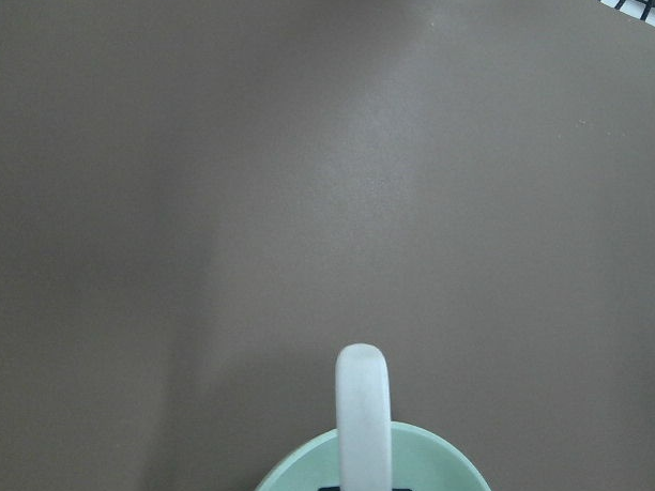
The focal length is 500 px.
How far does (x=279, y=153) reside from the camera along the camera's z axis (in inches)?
11.91

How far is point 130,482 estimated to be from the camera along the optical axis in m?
0.233

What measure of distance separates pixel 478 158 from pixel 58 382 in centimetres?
29.1

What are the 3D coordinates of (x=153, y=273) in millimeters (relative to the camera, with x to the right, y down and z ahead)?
(-91, 15, 261)

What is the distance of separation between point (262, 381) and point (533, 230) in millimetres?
217

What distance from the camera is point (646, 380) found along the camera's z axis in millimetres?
352

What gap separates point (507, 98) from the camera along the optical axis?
1.237 ft

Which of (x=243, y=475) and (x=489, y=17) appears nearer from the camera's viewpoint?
(x=243, y=475)

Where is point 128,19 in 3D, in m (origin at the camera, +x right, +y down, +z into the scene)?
(-0.116, -0.132, 0.293)

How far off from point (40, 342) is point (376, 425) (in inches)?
7.02

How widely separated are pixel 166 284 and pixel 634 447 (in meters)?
0.323

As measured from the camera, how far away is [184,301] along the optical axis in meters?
0.262

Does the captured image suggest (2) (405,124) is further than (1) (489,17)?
No

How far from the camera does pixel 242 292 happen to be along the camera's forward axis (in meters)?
0.273

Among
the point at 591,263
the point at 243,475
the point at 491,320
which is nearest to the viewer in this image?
the point at 243,475

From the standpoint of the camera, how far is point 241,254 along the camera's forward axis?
0.914ft

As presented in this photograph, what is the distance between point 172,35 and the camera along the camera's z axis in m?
0.299

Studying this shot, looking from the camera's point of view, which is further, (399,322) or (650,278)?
(650,278)

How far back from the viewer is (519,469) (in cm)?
30.1

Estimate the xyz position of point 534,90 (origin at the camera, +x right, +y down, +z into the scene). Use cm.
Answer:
(16.2, -12.1, 38.9)

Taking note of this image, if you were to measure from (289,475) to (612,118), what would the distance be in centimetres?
38.1

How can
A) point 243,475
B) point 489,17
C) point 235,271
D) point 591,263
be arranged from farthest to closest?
point 489,17 → point 591,263 → point 235,271 → point 243,475

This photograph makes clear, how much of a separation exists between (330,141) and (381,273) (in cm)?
8.9
